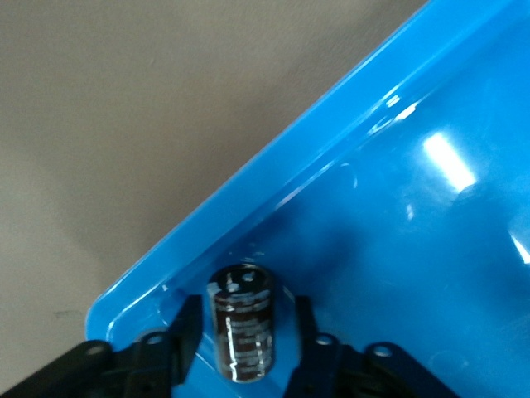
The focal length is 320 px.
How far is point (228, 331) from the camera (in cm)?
13.4
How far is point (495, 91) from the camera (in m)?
0.109
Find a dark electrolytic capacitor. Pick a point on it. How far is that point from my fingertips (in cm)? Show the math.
Where the fingertips would meet: pixel (247, 324), depth ≈ 16.4 cm
Dark electrolytic capacitor: pixel (242, 327), depth ≈ 13.3 cm
Forward = object depth - fingertip depth = 13.3 - 16.4 = -3.1 cm
Right of the fingertips ≈ 0.0 cm
Down from the fingertips ≈ -1.0 cm
Total distance = √(forward² + right² + down²) = √((-3.1)² + 0.0² + (-1.0)²) = 3.3 cm
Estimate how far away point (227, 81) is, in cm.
13.0
